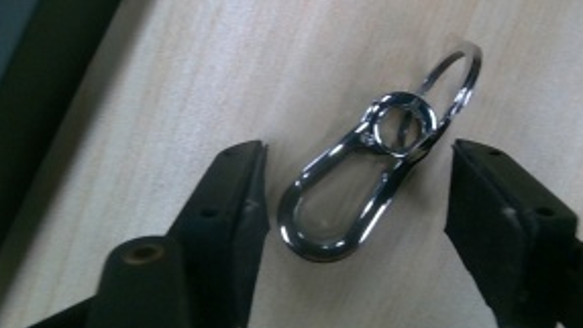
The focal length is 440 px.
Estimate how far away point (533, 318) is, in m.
0.071
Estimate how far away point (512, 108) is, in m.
0.116
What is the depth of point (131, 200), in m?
0.111
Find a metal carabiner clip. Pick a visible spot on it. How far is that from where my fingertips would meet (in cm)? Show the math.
Where the fingertips would meet: pixel (353, 176), depth ≈ 11.4 cm
Metal carabiner clip: pixel (365, 141), depth ≈ 11.2 cm
Ahead = object depth − fingertip depth = 11.2 − 11.4 = -0.2 cm
Right of the fingertips ≈ 0.3 cm
Down from the fingertips ≈ -0.9 cm
Total distance = √(ahead² + right² + down²) = √((-0.2)² + 0.3² + (-0.9)²) = 1.0 cm
